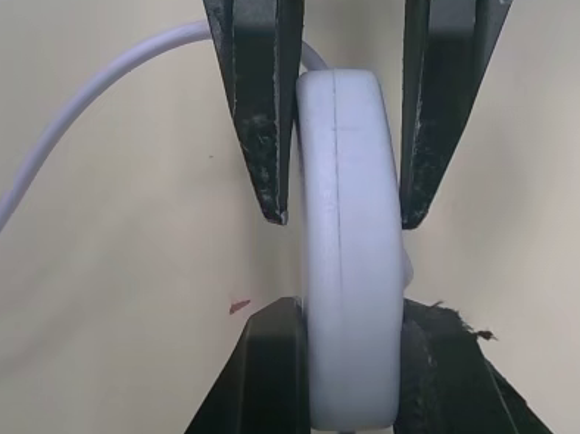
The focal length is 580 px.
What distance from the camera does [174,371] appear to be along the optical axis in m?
0.161

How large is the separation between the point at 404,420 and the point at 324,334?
0.016 meters

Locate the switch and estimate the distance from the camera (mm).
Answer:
(345,262), 77 mm

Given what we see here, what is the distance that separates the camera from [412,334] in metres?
0.074

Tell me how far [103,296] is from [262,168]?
0.110 meters

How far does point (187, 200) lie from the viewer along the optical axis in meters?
0.190

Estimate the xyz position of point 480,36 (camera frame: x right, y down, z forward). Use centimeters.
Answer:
(2.7, -2.5, 8.3)

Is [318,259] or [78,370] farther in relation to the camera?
[78,370]

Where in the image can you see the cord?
(16, 186)

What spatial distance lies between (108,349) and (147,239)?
3.7 centimetres

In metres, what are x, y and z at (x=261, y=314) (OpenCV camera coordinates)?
(-0.004, 0.014, 0.082)

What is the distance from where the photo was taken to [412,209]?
0.089m

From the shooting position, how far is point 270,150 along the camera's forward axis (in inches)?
3.36

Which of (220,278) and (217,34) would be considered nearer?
(217,34)

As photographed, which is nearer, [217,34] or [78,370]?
[217,34]

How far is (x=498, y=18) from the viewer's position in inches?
3.33

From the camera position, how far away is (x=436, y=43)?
8.3cm

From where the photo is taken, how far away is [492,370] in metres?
0.068
